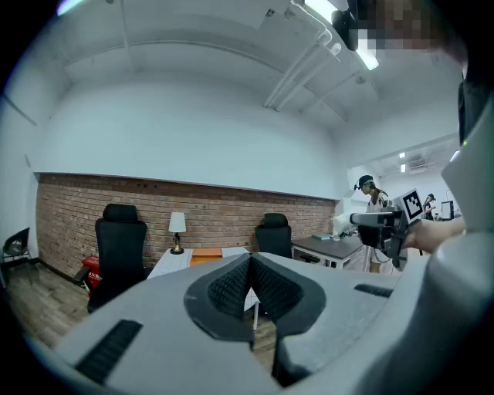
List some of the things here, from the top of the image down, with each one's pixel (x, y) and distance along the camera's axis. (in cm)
table lamp: [177, 224], 93.5 cm
black office chair: [274, 236], 134.0 cm
orange box: [200, 256], 81.9 cm

